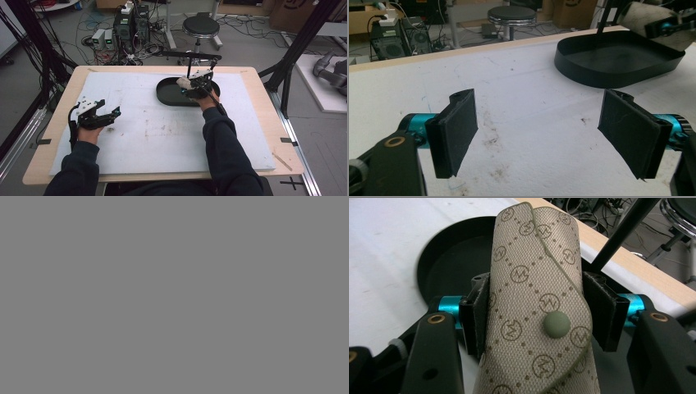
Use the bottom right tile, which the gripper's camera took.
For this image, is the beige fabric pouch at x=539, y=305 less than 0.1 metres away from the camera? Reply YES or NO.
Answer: YES
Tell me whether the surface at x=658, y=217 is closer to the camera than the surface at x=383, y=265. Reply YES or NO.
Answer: NO
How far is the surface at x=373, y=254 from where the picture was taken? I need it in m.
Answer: 0.194 metres
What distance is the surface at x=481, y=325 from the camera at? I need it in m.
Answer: 0.084 metres
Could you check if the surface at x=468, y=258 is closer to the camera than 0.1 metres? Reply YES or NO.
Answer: NO
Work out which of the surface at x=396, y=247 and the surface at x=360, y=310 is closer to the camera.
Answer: The surface at x=360, y=310
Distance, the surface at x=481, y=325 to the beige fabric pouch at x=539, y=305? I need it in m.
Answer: 0.029 metres
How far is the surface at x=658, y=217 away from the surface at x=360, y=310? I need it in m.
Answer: 2.275 metres
